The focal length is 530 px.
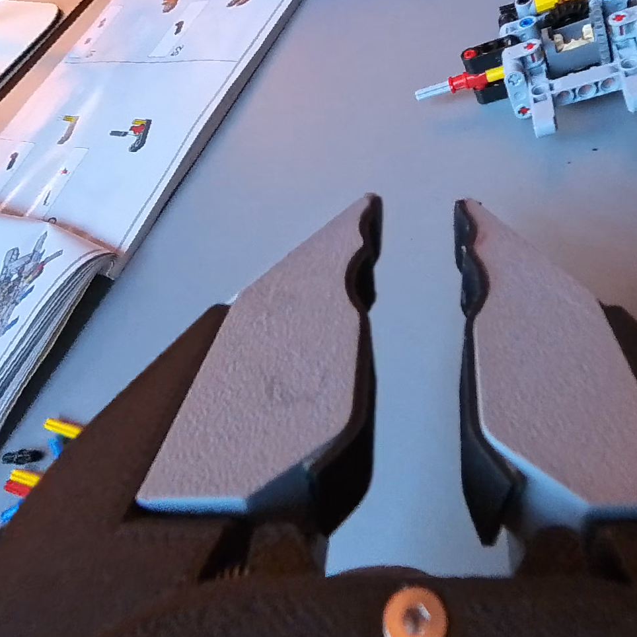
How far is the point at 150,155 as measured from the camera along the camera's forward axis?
305 millimetres

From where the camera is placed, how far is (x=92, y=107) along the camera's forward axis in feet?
1.184

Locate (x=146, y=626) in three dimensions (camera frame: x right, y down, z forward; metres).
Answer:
(-0.015, 0.028, 0.058)

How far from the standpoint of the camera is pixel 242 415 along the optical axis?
0.080 meters

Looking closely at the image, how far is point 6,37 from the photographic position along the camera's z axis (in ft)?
1.647

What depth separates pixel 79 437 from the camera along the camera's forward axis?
0.268ft

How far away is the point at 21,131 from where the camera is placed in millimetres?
392

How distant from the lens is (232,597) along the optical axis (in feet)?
0.190

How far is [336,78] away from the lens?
0.878ft

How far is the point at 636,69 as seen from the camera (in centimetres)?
15.8
